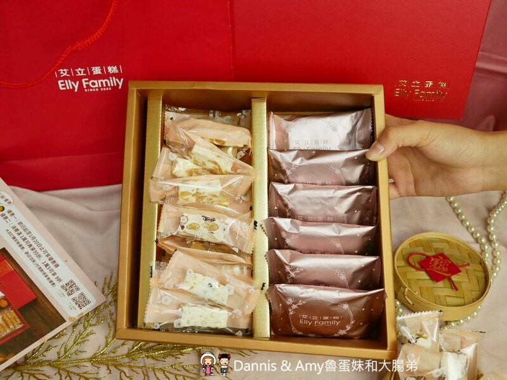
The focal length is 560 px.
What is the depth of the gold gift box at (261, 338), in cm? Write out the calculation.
Edge pixels: (120, 221), (391, 221)
True span: about 25.6 cm
Apparent span = 391 - 120 = 271 px
Distance = focal length * true span / apparent span = 560 * 25.6 / 271 = 52.9 cm
